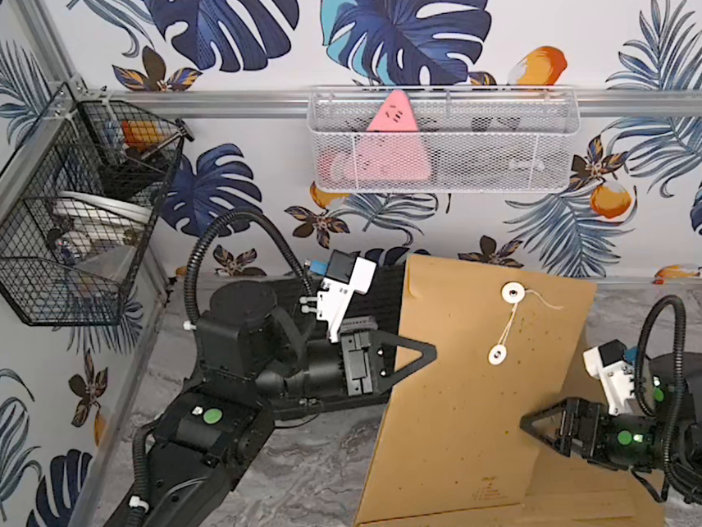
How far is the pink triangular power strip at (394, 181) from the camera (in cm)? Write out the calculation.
Real size ≈ 9.6 cm
Opposite edges: (362, 181), (426, 181)
Size in the image = 426 - 362 = 64 px
Focal length ≈ 610 px
Distance = focal length * real size / size in the image = 610 * 9.6 / 64 = 91.5 cm
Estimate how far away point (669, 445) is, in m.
0.607
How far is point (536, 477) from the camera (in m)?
0.792
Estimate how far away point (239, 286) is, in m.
0.548
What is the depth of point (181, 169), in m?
1.072
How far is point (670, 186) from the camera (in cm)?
110.2
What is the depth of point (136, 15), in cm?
86.4
